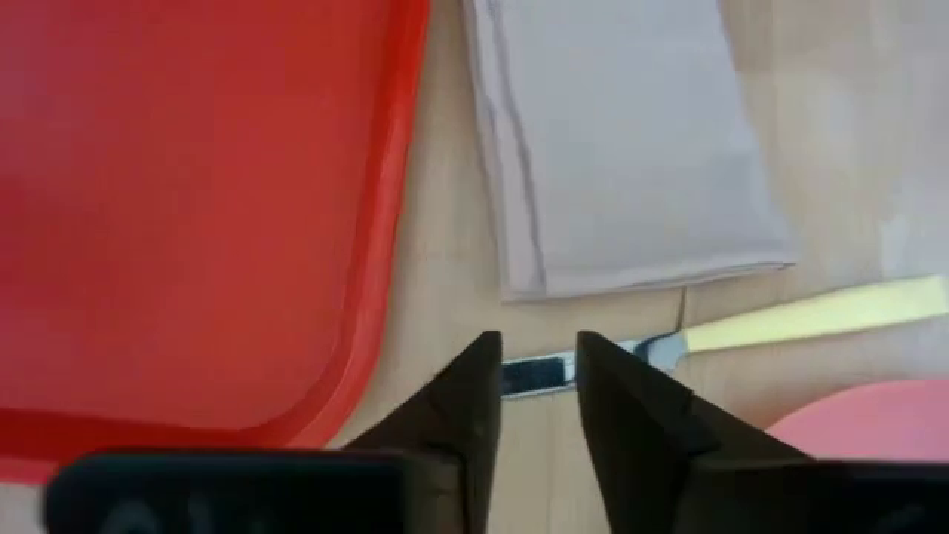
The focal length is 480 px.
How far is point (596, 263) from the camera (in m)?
0.190
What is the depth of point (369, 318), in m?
0.182
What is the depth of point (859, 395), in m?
0.193
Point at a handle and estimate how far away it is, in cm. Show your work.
Position in the image: (905, 301)
Opposite edges: (812, 299), (818, 335)
Apparent size = √((818 − 812)² + (335 − 299)²) = 36 px
Real size ≈ 1.5 cm
Depth = focal length × real size / apparent size = 480 × 1.5 / 36 = 20.0 cm
